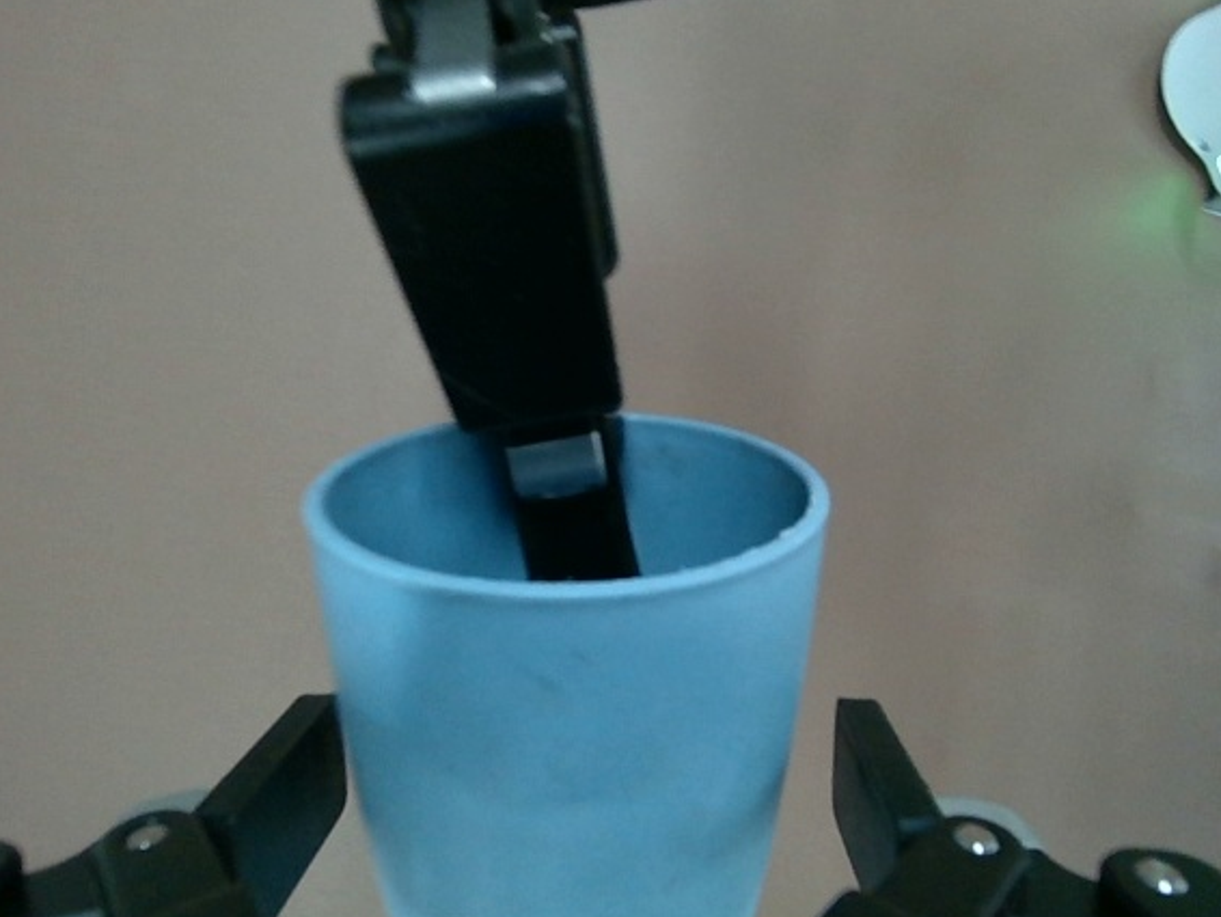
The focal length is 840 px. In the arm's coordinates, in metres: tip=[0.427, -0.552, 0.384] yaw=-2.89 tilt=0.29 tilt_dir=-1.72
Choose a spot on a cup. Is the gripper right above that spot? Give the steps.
Cup: pixel (572, 726)
Going straight down, the gripper lands at: (588, 748)
Error right in the image ≈ -0.004 m
Error up in the image ≈ 0.011 m
Image right, in the arm's axes = (cos(yaw), sin(yaw)) = (cos(-2.89), sin(-2.89)) = (-0.969, -0.249)
Image up, in the arm's axes = (-sin(yaw), cos(yaw)) = (0.249, -0.969)
Move = error right * image right + error up * image up = -0.004 * (-0.969, -0.249) + 0.011 * (0.249, -0.969) = (0.007, -0.010) m
Goal = tip + move = (0.427, -0.552) + (0.007, -0.010) = (0.434, -0.562) m
Distance to move = sqrt(0.007^2 + (-0.010)^2) = 0.012 m
Lined up (within 0.02 m)? 0.012 < 0.02, so yes
